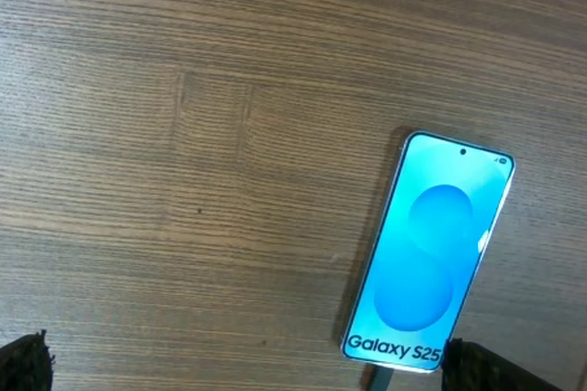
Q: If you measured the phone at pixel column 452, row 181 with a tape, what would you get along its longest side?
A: approx. 14.4cm
